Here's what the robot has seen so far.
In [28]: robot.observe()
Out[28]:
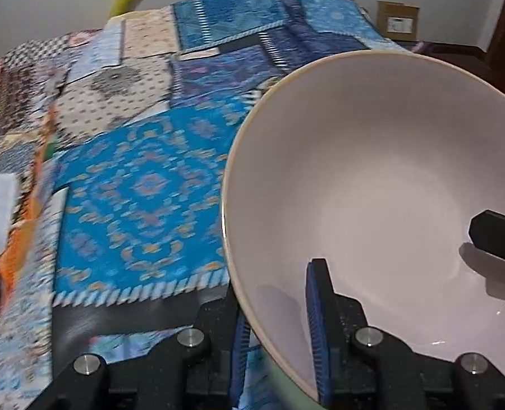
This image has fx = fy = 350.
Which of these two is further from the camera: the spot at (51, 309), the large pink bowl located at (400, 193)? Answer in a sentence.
The spot at (51, 309) is further.
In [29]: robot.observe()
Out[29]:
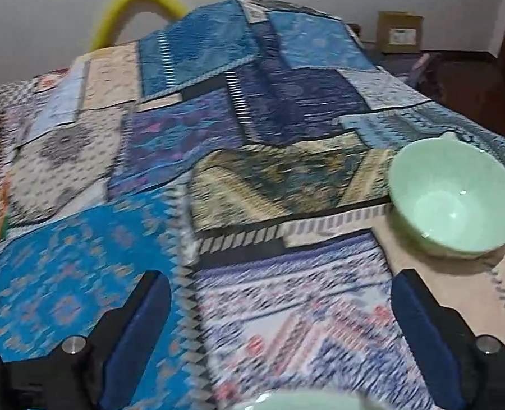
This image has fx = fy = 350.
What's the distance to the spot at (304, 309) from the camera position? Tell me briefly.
Around 26.5 cm.
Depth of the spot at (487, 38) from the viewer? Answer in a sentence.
The camera is 169.6 cm from the spot at (487, 38).
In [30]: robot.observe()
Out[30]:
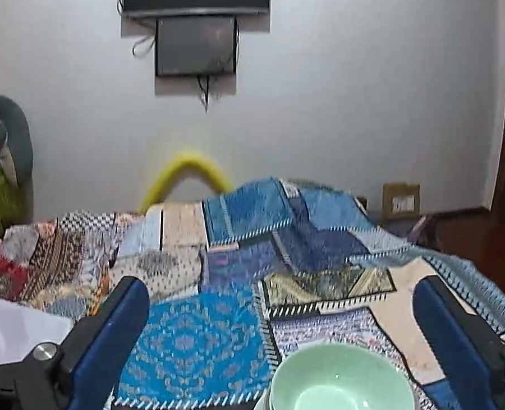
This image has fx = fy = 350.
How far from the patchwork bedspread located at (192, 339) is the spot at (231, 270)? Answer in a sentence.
I'd say 29.6 cm.
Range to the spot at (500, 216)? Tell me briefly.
About 205.6 cm from the camera.
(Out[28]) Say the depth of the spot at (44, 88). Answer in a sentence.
It's 77.4 cm away.
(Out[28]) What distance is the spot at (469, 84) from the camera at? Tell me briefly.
13.8 cm.
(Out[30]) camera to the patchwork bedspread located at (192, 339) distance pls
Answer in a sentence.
The camera is 50.5 cm from the patchwork bedspread located at (192, 339).
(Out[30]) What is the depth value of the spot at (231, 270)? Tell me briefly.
About 79.2 cm.
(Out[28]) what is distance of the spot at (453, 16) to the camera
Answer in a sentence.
The spot at (453, 16) sits about 170.0 cm away.
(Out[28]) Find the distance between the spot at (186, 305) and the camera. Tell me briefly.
About 26.9 cm.
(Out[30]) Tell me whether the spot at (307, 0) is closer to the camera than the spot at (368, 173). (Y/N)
Y.
